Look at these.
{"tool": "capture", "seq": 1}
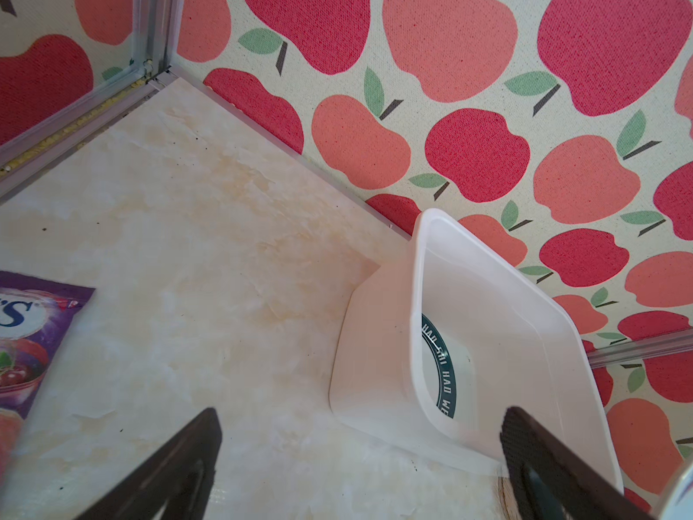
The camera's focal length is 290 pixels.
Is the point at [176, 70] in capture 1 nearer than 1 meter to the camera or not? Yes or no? Yes.
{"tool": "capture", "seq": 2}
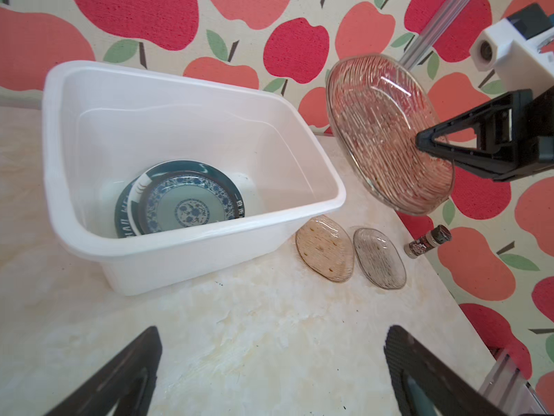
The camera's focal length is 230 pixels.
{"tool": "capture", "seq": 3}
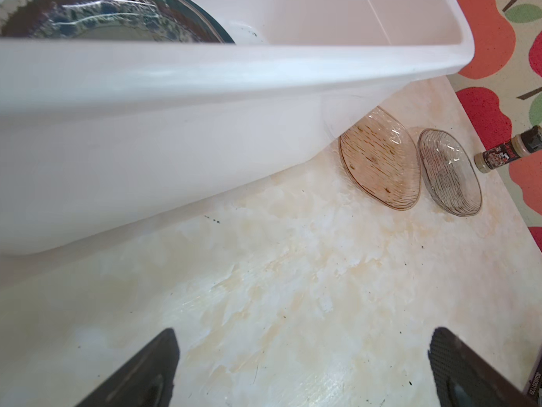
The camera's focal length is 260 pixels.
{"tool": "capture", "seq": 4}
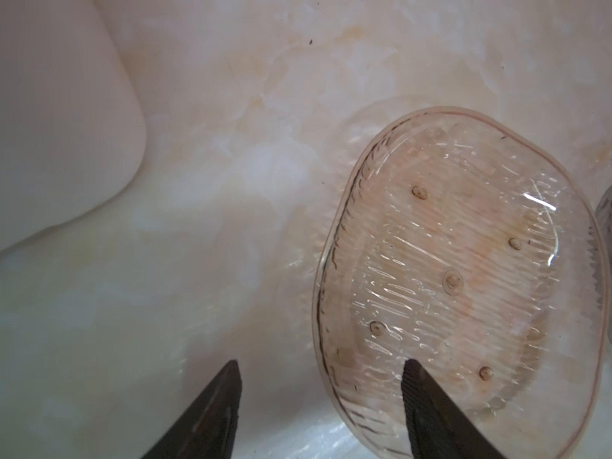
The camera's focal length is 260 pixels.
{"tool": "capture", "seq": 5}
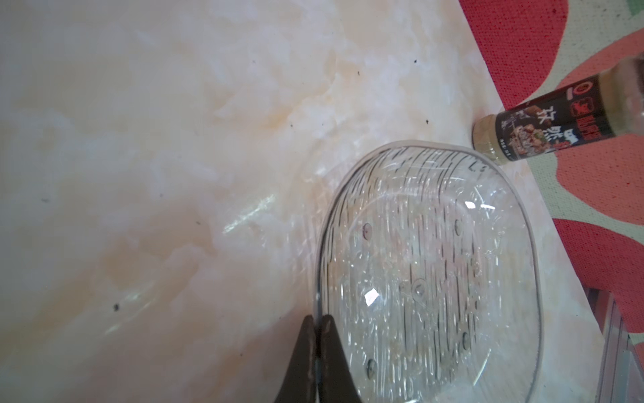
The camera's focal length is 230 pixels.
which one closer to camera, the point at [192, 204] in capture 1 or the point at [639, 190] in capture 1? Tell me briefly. the point at [192, 204] in capture 1
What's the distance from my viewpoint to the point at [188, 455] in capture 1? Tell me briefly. Looks like 0.081 meters.
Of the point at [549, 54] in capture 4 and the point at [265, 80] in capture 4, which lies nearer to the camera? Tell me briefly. That would be the point at [265, 80] in capture 4.
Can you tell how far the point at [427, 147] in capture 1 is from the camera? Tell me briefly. About 0.494 meters.
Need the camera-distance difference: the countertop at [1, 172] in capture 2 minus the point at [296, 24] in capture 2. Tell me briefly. Around -0.190 meters, I think.
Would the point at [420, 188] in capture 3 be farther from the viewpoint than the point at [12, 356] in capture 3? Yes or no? Yes.
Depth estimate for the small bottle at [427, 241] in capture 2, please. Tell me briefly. 0.591 meters, roughly.
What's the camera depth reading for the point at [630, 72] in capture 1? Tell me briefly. About 0.361 meters from the camera.
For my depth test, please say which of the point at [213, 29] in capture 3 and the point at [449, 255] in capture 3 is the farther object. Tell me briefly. My answer is the point at [449, 255] in capture 3.
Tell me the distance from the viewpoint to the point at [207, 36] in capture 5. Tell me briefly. It's roughly 0.096 meters from the lens.
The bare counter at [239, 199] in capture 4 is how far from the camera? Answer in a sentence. The camera is 0.115 meters from the bare counter at [239, 199] in capture 4.
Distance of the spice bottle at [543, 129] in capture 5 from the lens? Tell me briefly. Roughly 0.145 meters from the viewpoint.
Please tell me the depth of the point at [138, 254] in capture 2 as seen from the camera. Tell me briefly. About 0.182 meters.
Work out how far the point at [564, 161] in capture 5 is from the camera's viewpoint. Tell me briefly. The depth is 0.257 meters.
